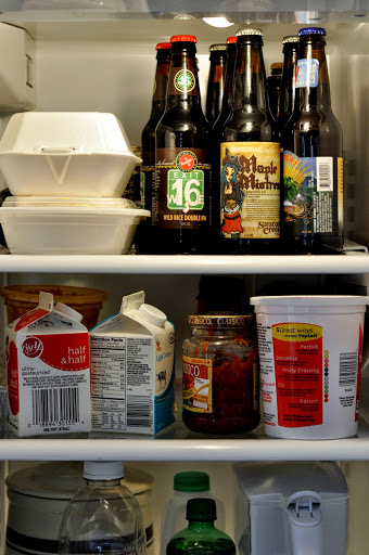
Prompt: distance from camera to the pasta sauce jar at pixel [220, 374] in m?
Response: I'd say 1.177 metres.

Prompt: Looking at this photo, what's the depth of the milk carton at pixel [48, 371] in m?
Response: Around 1.166 metres.

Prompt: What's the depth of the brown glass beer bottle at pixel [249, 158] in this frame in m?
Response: 1.177 metres.

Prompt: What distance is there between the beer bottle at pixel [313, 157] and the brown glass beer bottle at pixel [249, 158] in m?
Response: I get 0.066 metres.

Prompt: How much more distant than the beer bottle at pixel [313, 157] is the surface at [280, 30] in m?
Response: I'd say 0.240 metres.

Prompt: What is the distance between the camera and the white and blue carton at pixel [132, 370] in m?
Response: 1.171 metres from the camera.

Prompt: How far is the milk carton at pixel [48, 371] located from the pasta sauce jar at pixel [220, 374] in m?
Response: Approximately 0.176 metres.

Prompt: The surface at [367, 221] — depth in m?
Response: I'd estimate 1.281 metres.

